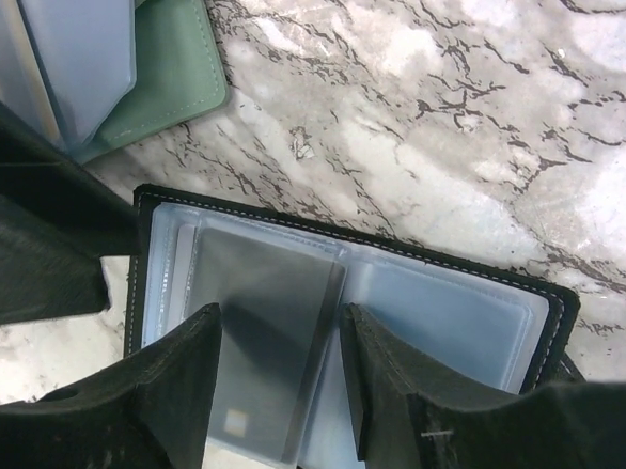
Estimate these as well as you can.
To reach the card holder at (282, 272), which way would the green wallet need to slide across the image, right or left?

right

Suppose the gripper extends 33 millimeters forward. Do the fingertips end up beyond the point level with the green wallet?

nope

in the photo, does the card holder at (282, 272) have to go down or up to get to the green wallet?

up

